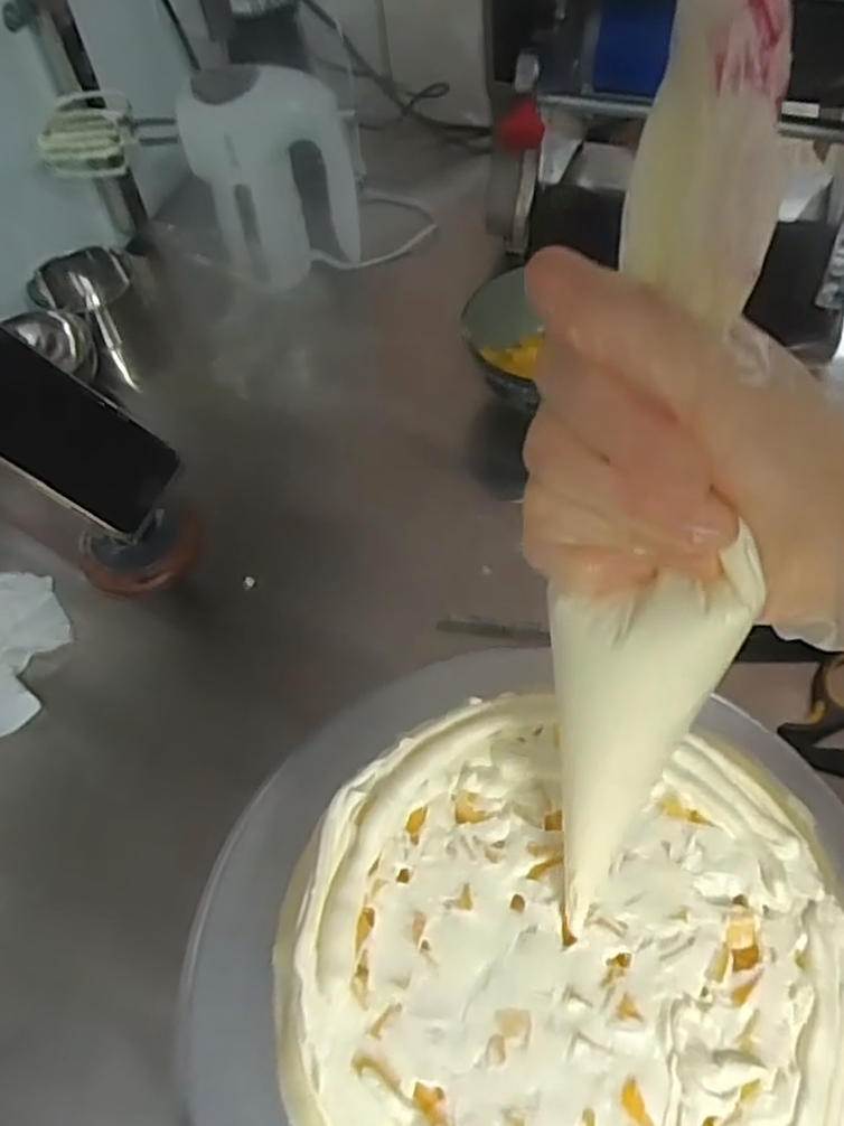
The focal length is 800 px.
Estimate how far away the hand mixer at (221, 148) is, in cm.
74.2
